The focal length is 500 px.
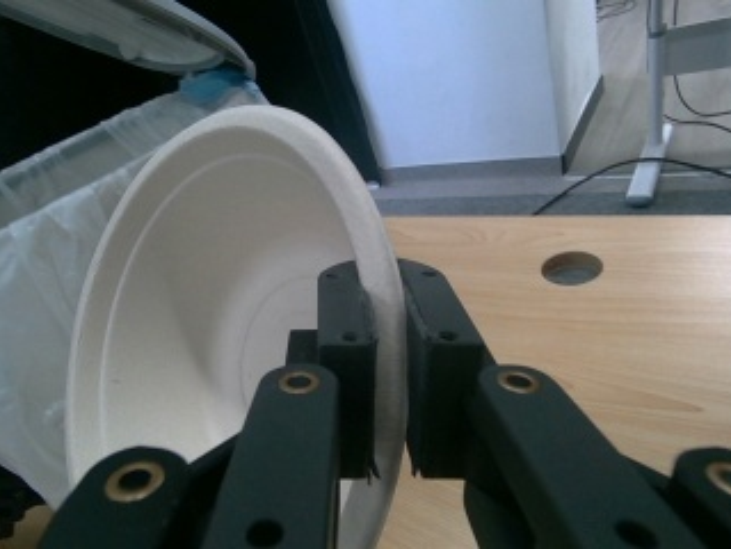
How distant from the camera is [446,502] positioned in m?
0.307

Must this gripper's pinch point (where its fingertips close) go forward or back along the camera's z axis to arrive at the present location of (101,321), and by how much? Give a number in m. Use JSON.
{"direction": "forward", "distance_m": 0.075}

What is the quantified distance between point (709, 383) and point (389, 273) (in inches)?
12.40

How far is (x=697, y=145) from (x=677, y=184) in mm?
226

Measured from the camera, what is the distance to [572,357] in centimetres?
36.7

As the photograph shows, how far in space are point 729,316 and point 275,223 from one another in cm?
33.6

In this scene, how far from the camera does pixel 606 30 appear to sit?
117.43 inches

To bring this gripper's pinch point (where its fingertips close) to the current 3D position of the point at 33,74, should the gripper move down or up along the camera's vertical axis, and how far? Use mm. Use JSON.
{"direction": "up", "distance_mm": 521}

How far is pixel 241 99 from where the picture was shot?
0.929 feet

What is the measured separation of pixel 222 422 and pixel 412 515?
175 millimetres

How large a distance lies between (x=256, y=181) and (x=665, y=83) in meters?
2.411

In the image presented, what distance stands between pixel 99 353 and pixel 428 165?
78.62 inches

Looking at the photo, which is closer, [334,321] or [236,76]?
[334,321]

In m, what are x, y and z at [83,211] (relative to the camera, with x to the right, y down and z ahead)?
(-0.159, -0.036, 0.269)

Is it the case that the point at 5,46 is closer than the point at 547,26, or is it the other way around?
the point at 5,46

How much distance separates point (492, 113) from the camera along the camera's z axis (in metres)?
1.847

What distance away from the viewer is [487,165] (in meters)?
1.971

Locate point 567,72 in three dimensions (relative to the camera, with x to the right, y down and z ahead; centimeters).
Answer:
(72.9, -73.3, 184.0)

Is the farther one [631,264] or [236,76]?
[631,264]

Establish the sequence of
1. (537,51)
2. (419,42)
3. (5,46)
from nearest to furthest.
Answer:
(5,46), (537,51), (419,42)

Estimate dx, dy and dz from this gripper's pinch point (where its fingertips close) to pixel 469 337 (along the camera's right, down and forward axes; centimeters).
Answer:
(1.4, 0.1, -3.4)

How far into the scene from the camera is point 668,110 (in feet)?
6.351

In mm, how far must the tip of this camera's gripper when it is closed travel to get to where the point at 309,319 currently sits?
71

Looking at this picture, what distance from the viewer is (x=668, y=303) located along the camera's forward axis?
38.2 centimetres

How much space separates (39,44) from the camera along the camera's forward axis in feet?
3.982

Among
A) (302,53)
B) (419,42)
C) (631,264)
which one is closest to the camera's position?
(631,264)

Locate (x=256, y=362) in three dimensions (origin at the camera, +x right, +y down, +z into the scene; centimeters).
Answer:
(-4.1, 3.3, 18.3)
